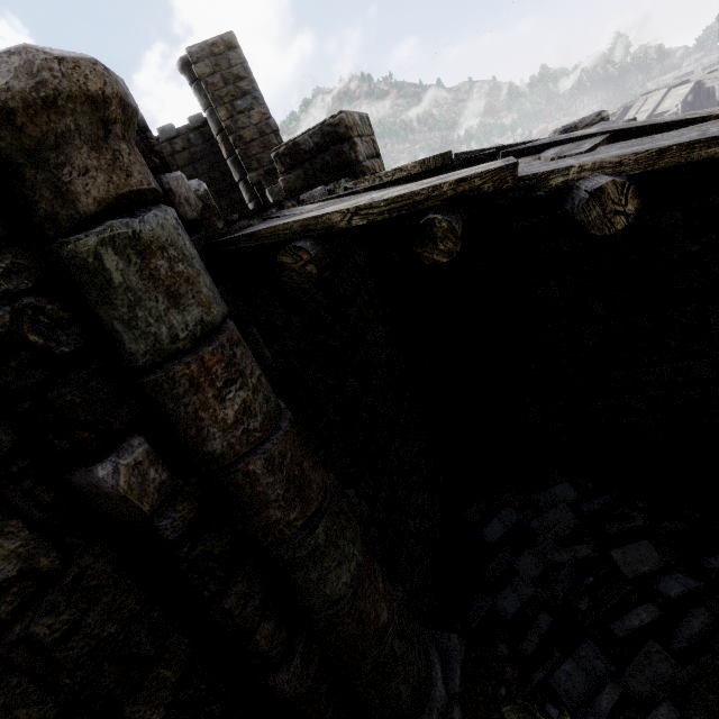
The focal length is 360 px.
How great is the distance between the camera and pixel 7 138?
1268 mm

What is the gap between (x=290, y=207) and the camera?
3.75 m

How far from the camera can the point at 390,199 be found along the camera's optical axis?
1.81 m

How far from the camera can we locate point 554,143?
2.79 meters

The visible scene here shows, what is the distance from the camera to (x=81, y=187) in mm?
1414

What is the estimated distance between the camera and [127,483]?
1510 mm

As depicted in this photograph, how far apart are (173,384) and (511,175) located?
71.7 inches

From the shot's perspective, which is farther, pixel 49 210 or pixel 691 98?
pixel 691 98

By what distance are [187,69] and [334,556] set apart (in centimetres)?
1205

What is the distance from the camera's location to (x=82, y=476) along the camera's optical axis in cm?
150

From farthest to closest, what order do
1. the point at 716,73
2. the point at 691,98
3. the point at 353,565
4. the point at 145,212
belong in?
the point at 691,98 → the point at 716,73 → the point at 353,565 → the point at 145,212

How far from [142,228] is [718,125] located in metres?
2.89

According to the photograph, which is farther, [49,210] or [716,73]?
[716,73]

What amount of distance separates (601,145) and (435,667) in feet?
14.3

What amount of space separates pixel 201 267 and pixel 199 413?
74 cm

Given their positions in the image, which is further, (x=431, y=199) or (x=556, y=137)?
(x=556, y=137)

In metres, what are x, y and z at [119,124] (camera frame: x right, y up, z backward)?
(-1.01, 0.99, -1.52)

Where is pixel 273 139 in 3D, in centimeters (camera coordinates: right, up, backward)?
(-239, 611, -1001)

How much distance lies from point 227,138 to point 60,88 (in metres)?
10.4

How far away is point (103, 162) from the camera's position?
4.78ft

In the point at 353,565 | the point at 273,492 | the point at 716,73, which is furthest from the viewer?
the point at 716,73

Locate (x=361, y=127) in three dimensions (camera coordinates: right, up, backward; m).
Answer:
(0.03, 3.53, -5.47)

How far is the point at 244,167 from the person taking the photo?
10.1m
